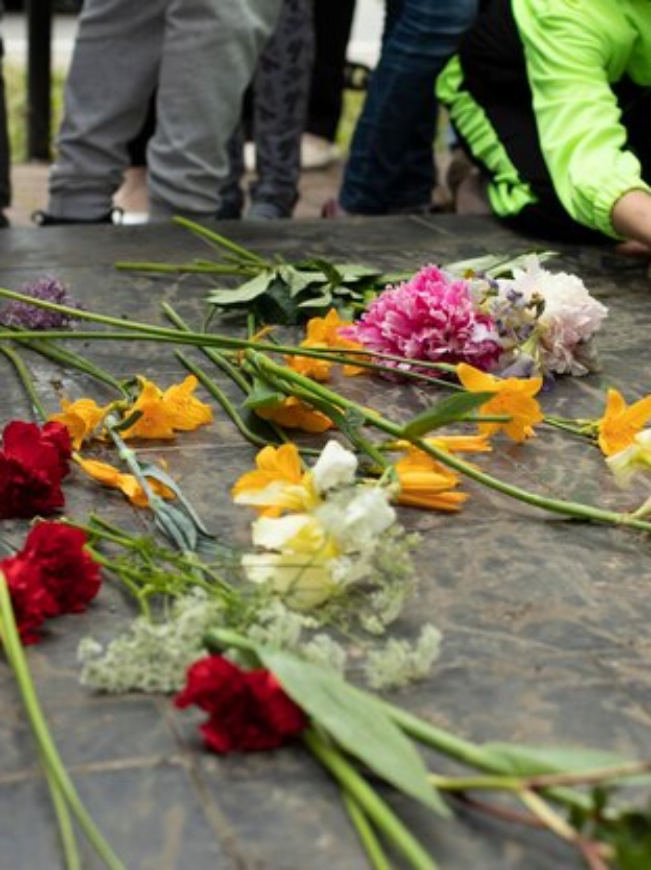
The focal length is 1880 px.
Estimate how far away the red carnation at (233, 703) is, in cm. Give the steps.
Endpoints: (202, 657), (279, 747)
Actual size ≈ 9.5 cm
Size in the image = √((279 - 202)² + (747 - 657)²) = 118 px
Depth = focal length × actual size / size in the image = 1880 × 9.5 / 118 = 151.4 cm
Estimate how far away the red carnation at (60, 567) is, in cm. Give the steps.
Endpoints: (37, 520), (89, 605)
Actual size ≈ 9.2 cm
Size in the image = √((89 - 37)² + (605 - 520)²) = 100 px
Depth = focal length × actual size / size in the image = 1880 × 9.2 / 100 = 173.0 cm
